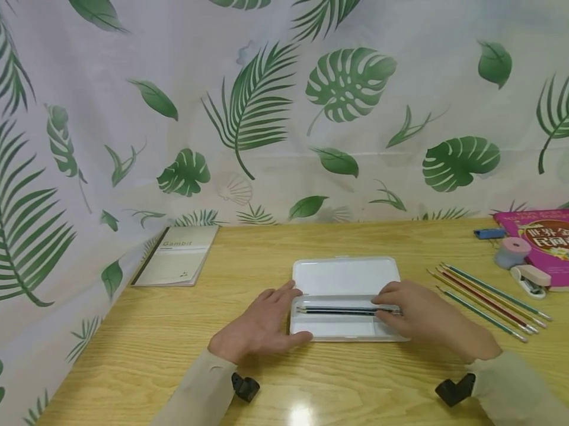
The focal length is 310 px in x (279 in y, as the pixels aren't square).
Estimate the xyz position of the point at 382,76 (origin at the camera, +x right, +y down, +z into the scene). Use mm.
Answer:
(164, -253, 508)

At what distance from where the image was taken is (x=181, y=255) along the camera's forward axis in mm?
725

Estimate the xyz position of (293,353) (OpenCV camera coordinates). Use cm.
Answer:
(1.5, 25.2, 49.5)

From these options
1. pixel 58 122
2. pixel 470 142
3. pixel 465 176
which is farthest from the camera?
pixel 465 176

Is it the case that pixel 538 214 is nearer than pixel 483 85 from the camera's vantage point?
No

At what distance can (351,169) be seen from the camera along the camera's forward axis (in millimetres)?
641

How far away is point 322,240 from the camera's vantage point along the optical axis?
0.722 meters

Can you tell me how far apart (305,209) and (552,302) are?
0.490 metres

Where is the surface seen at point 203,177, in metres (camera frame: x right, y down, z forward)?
(-0.179, -0.086, 0.682)

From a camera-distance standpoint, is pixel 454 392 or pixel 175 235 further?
pixel 175 235

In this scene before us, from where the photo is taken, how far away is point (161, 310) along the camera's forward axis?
60.4 cm

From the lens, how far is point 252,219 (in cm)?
77.5

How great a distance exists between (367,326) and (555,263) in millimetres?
378

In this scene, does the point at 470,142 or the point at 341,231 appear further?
the point at 341,231

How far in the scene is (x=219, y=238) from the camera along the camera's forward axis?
76.7 cm

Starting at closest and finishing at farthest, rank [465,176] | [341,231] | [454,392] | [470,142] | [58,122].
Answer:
[454,392]
[58,122]
[470,142]
[465,176]
[341,231]

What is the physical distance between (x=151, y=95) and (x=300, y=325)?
0.504 metres

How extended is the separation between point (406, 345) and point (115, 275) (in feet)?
1.851

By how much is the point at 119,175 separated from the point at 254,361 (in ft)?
1.480

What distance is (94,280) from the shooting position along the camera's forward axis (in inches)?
21.99

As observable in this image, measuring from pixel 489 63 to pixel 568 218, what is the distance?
0.429 metres

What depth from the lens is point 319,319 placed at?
534 millimetres

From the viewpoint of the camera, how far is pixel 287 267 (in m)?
0.661
